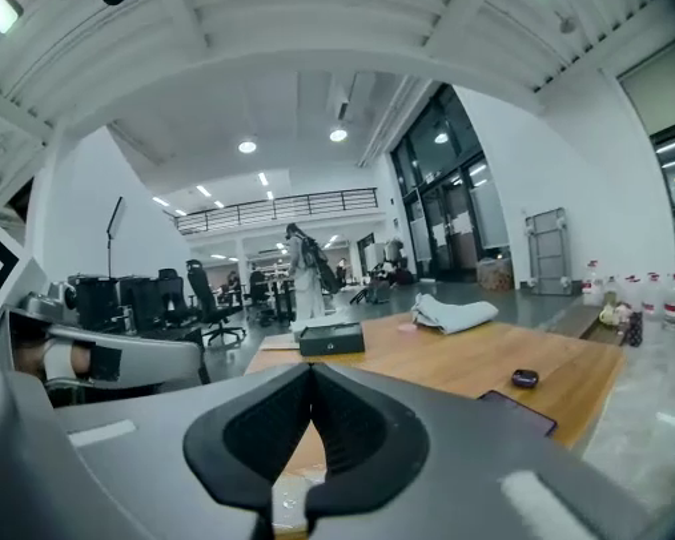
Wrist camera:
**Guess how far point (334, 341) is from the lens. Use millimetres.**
~702 mm

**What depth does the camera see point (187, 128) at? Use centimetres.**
~377.1 cm

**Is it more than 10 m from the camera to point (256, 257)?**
nope

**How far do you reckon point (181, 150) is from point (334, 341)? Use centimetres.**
~700.5 cm

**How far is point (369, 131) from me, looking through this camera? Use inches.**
~215.7 in

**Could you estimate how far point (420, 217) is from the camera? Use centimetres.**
~528.1 cm

